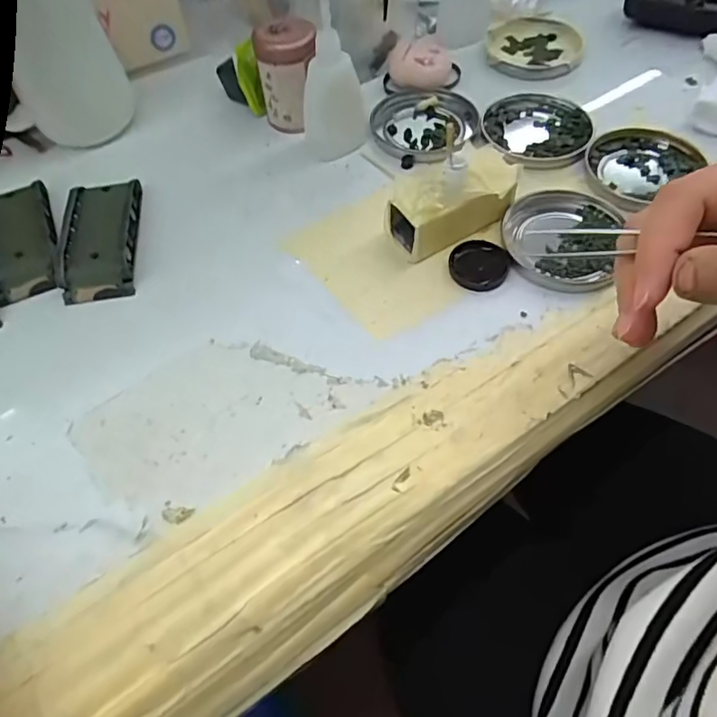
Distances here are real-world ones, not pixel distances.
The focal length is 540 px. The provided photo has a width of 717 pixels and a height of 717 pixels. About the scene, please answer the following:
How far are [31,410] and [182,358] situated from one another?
8.3 centimetres

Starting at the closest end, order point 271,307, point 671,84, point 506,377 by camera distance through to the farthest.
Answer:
point 506,377 → point 271,307 → point 671,84

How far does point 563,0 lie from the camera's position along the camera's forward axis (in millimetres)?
494

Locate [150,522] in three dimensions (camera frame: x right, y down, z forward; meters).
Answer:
(-0.100, 0.078, 0.259)

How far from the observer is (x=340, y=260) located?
1.122 feet

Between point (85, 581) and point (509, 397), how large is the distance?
22.3 cm

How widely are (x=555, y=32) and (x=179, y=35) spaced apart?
326 mm

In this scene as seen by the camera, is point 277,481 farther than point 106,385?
No

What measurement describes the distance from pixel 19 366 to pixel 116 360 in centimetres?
5.4

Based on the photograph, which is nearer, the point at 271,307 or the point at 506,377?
the point at 506,377

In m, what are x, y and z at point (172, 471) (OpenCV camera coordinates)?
(-0.093, 0.057, 0.273)

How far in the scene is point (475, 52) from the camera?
1.504 feet

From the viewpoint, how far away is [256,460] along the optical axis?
0.274 meters

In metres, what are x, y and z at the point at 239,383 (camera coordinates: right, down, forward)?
(-0.065, 0.014, 0.298)

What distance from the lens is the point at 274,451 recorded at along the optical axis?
0.907 feet

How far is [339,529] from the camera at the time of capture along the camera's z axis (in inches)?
9.68

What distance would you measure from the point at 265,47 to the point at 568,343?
0.280 metres

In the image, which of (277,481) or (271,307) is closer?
(277,481)

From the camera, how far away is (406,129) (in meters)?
0.407

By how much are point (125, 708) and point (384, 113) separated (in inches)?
15.82

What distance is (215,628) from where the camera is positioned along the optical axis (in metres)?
0.227

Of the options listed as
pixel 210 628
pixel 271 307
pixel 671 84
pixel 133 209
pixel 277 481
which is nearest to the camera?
pixel 210 628

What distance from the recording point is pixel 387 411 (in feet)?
0.936
